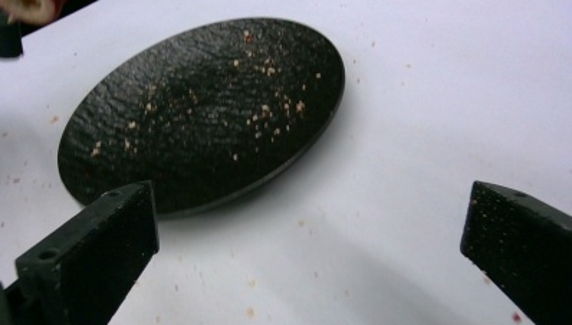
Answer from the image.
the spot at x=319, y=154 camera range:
20 cm
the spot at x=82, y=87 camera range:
32 cm
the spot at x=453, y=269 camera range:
14 cm
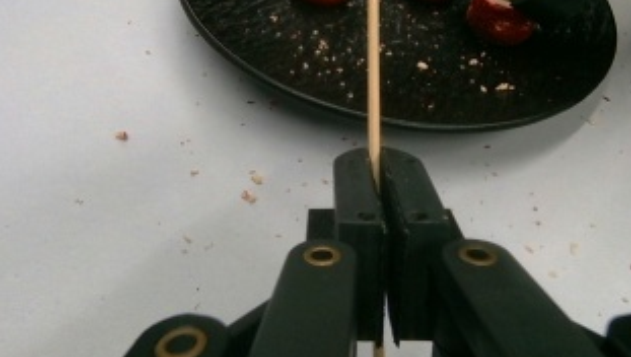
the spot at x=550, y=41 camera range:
20 cm
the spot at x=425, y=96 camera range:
17 cm
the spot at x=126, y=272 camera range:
14 cm
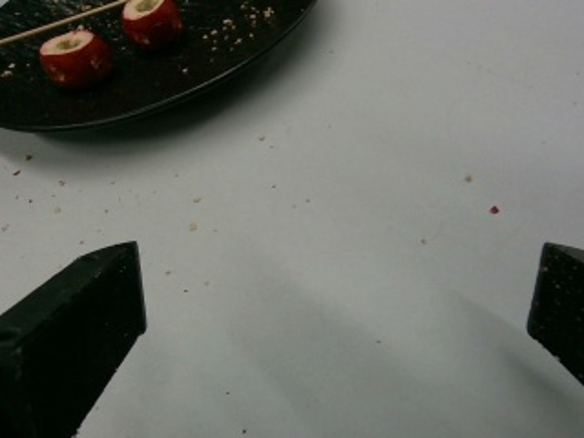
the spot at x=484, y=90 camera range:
17 cm
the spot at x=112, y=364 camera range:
8 cm
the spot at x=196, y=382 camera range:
12 cm
